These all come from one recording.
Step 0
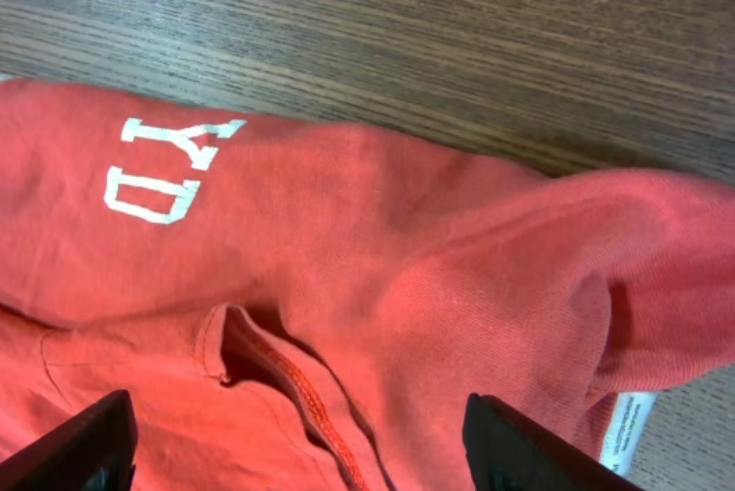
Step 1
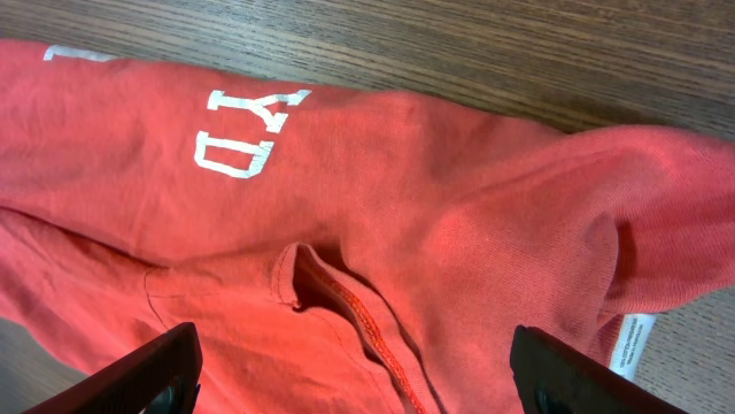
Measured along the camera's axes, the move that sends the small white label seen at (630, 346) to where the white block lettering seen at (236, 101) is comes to 15.9 cm to the left, 10.0 cm up and 1.7 cm forward.
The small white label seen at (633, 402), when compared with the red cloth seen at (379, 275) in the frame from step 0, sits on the right.
